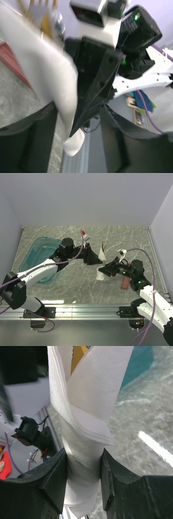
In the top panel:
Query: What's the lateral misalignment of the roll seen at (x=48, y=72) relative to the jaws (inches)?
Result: 0.9 inches left
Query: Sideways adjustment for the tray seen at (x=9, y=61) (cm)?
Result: 21.7 centimeters left
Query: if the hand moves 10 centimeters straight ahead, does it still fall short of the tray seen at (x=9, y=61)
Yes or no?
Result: yes
